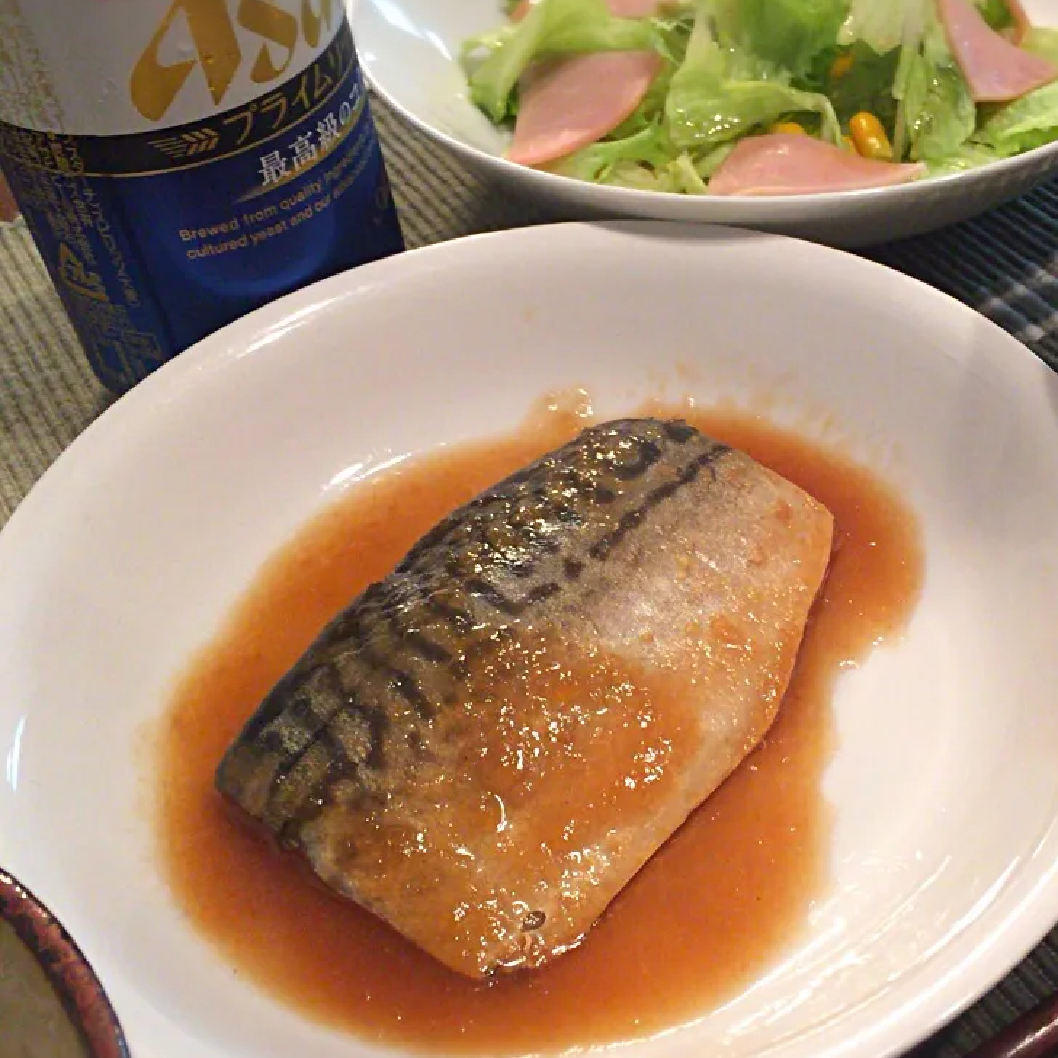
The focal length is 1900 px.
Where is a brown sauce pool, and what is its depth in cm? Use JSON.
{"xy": [680, 885], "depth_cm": 32.1}
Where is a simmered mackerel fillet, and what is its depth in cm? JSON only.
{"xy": [539, 691], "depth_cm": 32.6}
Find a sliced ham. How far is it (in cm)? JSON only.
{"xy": [801, 169], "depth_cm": 39.4}
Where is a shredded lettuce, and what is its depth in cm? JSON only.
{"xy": [784, 37], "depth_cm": 42.1}
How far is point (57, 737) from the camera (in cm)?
32.2
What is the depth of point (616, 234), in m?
0.383
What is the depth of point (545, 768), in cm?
32.1
